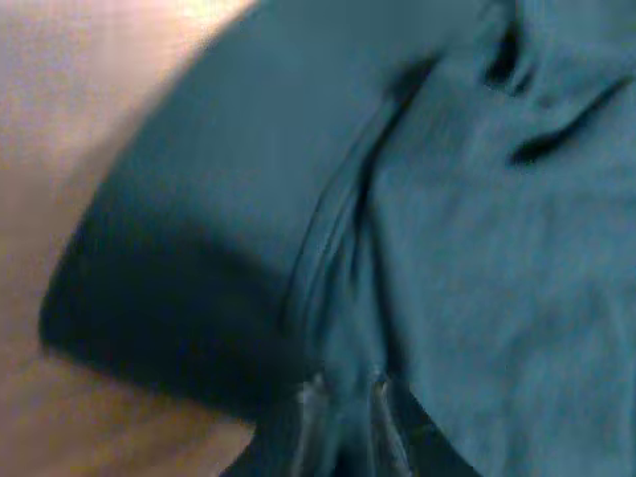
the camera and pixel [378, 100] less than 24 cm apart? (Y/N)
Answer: Y
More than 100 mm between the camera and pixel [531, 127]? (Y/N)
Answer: Y
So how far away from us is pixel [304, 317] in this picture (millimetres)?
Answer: approximately 132 mm
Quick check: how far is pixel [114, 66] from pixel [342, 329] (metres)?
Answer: approximately 0.108 m
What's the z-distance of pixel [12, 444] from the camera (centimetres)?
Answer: approximately 10.3 cm
